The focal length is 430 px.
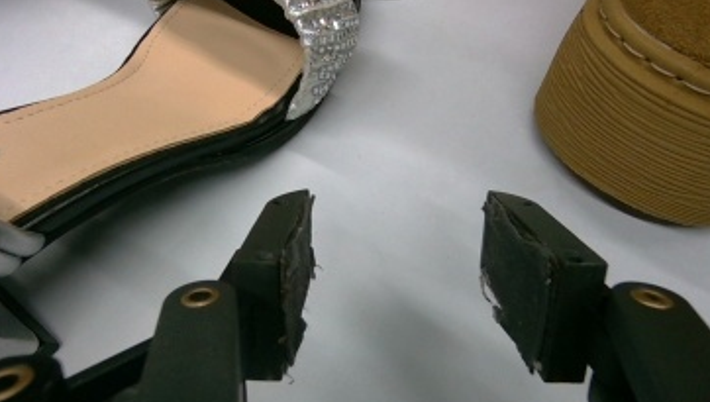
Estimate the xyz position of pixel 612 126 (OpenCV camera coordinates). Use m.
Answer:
(0.078, -0.023, 0.127)

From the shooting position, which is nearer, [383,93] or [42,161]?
[42,161]

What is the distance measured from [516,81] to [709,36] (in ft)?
0.25

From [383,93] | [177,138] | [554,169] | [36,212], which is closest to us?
[36,212]

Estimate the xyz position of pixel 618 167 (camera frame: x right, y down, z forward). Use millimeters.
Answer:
(83, -10, 132)

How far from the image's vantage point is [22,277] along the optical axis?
137 millimetres

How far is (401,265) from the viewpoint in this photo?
0.14m

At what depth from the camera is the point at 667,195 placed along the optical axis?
0.13m

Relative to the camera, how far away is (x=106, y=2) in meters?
0.21

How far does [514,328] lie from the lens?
82 mm

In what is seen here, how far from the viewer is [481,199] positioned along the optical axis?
0.15m

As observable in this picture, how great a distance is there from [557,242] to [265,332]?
0.170 ft

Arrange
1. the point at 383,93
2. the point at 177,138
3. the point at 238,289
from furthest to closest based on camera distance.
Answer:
1. the point at 383,93
2. the point at 177,138
3. the point at 238,289

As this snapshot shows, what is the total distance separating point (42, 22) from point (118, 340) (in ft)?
0.57

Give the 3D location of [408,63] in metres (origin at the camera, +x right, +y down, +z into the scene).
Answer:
(0.024, -0.060, 0.186)

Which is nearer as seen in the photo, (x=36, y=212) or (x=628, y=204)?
(x=36, y=212)

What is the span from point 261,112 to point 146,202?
0.05 metres

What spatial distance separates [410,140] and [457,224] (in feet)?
0.13

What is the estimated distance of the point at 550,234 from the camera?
2.98 inches

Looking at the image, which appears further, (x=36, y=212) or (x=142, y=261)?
(x=142, y=261)

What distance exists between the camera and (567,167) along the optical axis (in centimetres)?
15.4

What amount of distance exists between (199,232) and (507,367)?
0.10 metres

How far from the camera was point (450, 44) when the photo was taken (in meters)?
0.19
